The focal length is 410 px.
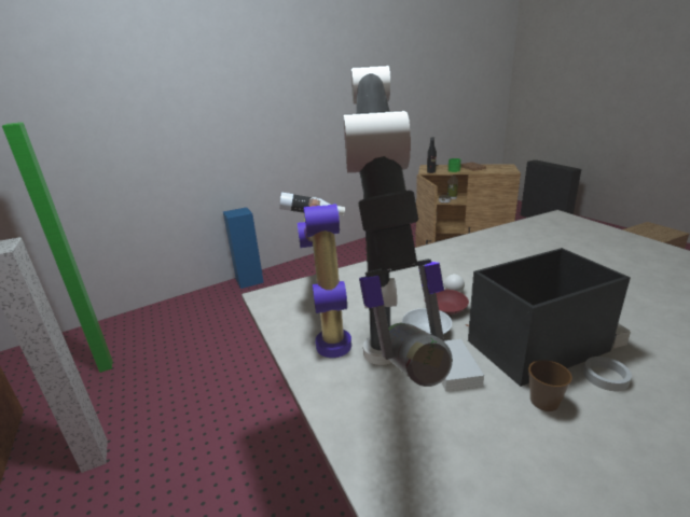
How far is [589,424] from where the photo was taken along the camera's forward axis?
87.2 cm

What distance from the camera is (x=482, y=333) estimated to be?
107.9cm

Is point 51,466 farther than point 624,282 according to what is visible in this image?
Yes

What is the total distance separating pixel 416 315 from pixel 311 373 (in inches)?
14.64

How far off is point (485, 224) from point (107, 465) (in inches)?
99.43

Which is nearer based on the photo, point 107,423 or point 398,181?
point 398,181

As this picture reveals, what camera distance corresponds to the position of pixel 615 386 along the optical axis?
0.947m

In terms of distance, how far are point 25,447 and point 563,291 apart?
239.5cm

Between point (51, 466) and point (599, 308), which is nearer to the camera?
point (599, 308)

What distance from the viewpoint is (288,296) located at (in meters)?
1.432

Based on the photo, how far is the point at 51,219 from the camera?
2.016 meters

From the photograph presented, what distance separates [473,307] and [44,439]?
2.119 meters

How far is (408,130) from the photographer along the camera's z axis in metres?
0.505

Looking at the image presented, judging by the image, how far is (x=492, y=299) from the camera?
1.013 meters

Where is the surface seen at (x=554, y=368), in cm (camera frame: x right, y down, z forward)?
(47.4, 25.0, 93.2)

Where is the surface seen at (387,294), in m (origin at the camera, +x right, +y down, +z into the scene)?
(0.104, 0.088, 1.003)

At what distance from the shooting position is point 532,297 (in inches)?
46.22
